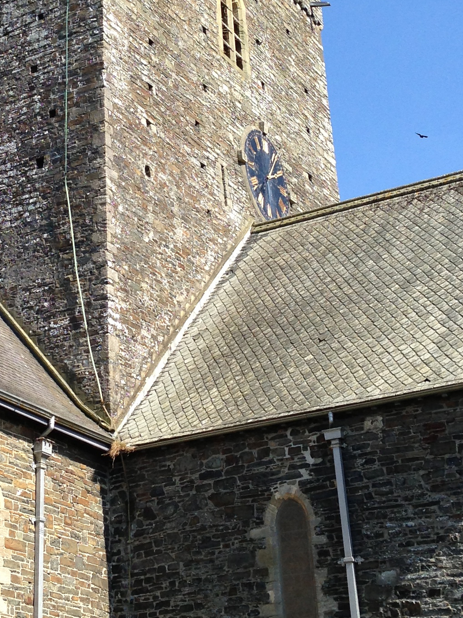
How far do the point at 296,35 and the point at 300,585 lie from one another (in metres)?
14.4

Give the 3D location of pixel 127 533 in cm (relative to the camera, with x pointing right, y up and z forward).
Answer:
(-132, -279, 1650)

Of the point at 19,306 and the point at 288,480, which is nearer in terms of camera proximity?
the point at 288,480

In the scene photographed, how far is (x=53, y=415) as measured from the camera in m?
15.4

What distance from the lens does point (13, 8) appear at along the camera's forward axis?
65.1 ft

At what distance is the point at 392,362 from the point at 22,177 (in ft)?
21.4

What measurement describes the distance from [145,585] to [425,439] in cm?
404

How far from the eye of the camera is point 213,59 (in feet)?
73.2

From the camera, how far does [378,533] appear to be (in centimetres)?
1453

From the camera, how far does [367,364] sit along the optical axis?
15.8 meters

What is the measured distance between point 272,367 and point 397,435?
2.50 m

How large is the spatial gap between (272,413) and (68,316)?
3.63m

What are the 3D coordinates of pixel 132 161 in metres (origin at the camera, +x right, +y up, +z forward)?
(-1.47, 2.19, 18.99)

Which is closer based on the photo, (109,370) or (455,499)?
(455,499)

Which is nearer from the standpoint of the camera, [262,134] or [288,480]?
[288,480]

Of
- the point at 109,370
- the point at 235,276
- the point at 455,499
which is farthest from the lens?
the point at 235,276

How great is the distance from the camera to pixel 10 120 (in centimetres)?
1930

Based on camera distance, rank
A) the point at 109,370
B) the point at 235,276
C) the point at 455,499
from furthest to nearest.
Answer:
the point at 235,276, the point at 109,370, the point at 455,499

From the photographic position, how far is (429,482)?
14410mm

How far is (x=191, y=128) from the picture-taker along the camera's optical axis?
21.1 meters

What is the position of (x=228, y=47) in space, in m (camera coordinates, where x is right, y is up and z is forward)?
(-0.04, 4.74, 23.17)

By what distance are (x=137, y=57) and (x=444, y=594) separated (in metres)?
9.63

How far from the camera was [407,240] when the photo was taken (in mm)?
18430
